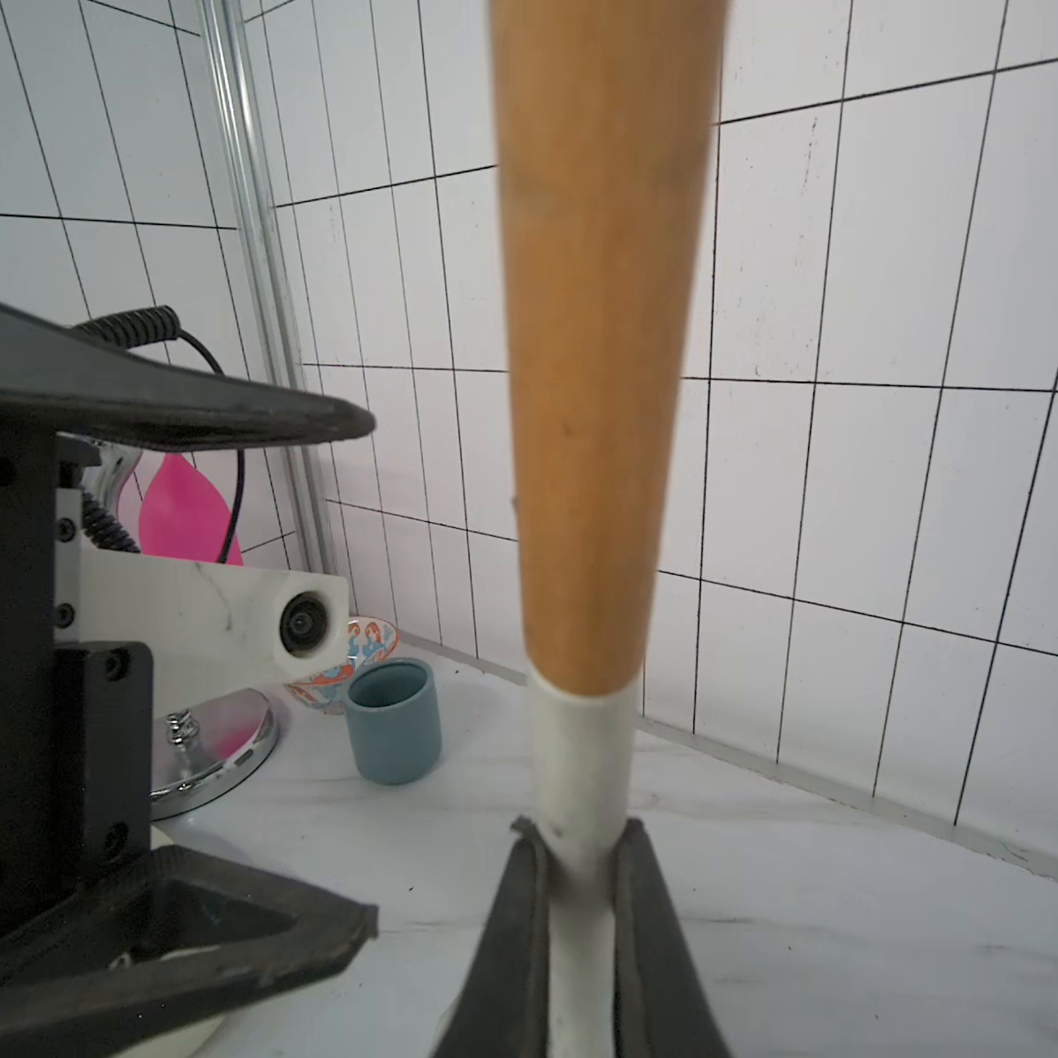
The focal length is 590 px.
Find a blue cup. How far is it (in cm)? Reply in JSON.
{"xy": [391, 682], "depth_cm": 52.2}
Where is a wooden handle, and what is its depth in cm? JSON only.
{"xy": [603, 68], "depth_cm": 3.9}
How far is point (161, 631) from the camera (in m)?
0.17
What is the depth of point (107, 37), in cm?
55.1
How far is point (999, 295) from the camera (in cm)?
35.5
